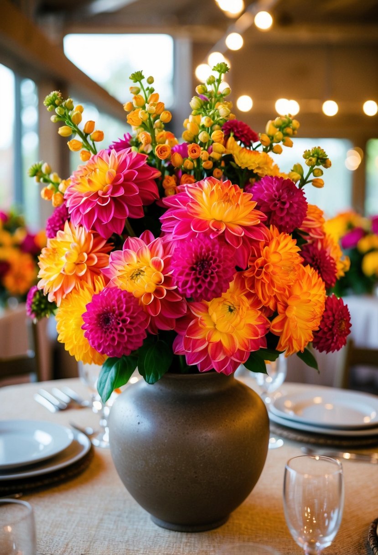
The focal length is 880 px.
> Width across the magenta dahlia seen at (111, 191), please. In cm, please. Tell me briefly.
Around 11.4 cm across.
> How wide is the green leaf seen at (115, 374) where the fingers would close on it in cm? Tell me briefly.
Somewhere near 3.6 cm.
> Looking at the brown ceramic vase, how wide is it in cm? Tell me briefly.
20.0 cm, roughly.
